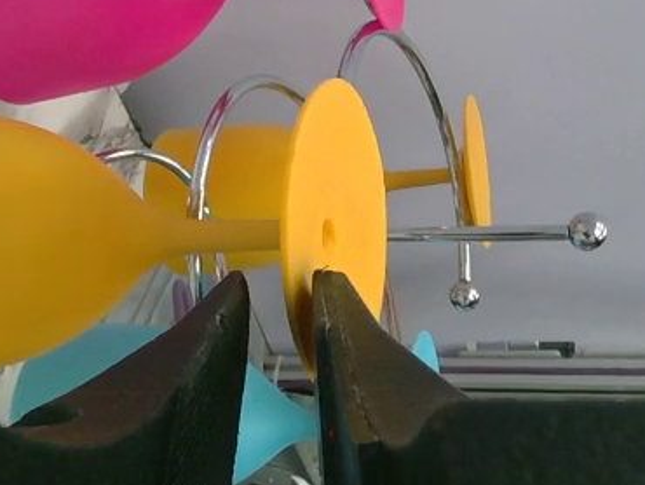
(1) Guess how far point column 600, row 311 is from the lens. Answer in a sentence.
Solution: Looking through the camera, point column 600, row 311 is about 64.0 centimeters away.
(2) Tell me the distance from the viewpoint to point column 473, row 187. Answer in a sentence.
Solution: Along the camera's viewing axis, point column 473, row 187 is 31.5 centimeters out.
(3) I want to know how far point column 572, row 264 is from the camera. Answer in a sentence.
Solution: Measured from the camera, point column 572, row 264 is 60.4 centimeters away.
(4) Okay, how far behind point column 152, row 53 does point column 293, row 56 sit? Answer in a sentence.
Solution: The camera's distance to point column 293, row 56 is greater than its distance to point column 152, row 53 by 24.8 centimeters.
